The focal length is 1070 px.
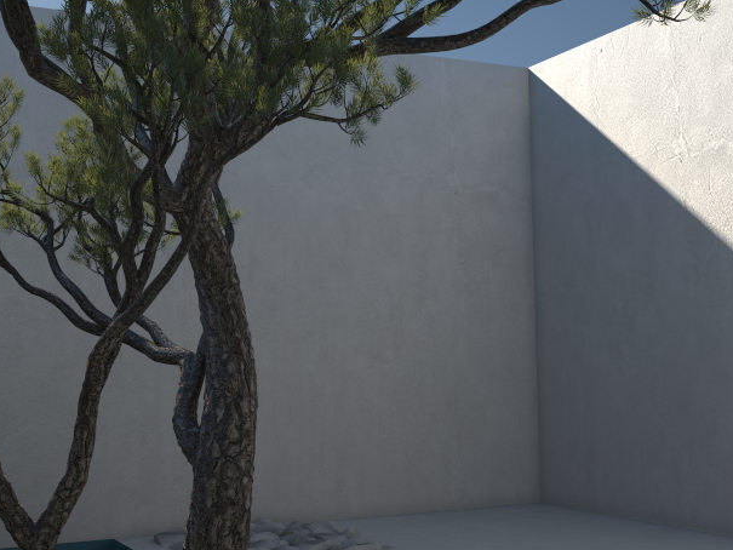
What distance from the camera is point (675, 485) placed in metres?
5.70

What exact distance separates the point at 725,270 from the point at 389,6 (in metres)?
3.80

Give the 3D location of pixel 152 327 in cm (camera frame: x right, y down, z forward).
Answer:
(-62, 15, 308)

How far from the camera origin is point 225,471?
262cm

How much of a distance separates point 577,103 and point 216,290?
13.7 feet

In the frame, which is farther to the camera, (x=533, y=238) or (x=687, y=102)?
(x=533, y=238)

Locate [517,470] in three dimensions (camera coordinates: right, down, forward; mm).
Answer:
(935, 1212, 6654)

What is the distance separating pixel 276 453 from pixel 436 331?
4.11 feet

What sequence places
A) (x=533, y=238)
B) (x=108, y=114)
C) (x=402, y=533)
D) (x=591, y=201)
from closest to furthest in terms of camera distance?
1. (x=108, y=114)
2. (x=402, y=533)
3. (x=591, y=201)
4. (x=533, y=238)

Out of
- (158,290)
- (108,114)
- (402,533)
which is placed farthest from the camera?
(402,533)

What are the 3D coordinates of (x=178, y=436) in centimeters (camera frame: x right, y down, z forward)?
(-48, 42, 274)

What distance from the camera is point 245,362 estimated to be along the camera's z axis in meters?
2.77

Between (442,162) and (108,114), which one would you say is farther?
(442,162)

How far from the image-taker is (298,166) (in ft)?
20.1

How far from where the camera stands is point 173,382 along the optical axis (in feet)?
18.6

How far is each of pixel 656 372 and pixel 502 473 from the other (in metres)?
1.25

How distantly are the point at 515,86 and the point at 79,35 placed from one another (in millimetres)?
5110

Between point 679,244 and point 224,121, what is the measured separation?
332 cm

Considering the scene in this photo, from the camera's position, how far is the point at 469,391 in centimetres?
654

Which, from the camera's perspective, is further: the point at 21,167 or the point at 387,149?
the point at 387,149

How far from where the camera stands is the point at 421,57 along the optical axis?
6571 mm

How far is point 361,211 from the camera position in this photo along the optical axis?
629cm

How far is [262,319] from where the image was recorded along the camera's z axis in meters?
5.95
